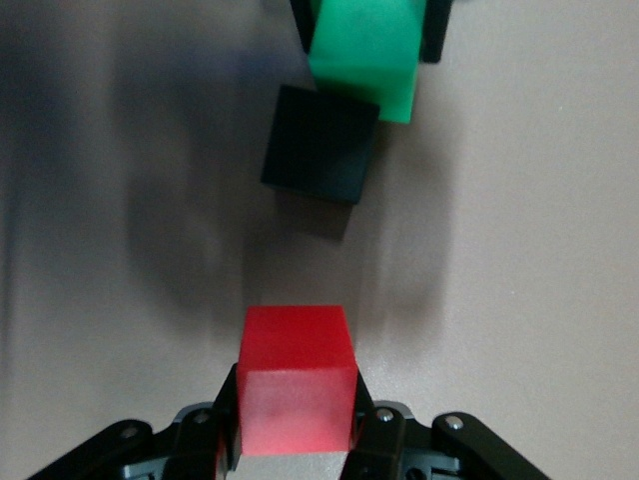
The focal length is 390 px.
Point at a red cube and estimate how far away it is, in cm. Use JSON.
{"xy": [297, 378], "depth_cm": 12.0}
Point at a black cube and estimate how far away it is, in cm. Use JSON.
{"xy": [320, 144], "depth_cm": 14.3}
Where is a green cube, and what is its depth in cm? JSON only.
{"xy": [365, 56], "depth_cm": 12.8}
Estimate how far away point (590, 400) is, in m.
0.173
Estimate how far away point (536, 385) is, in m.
0.173
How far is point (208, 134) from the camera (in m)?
0.168
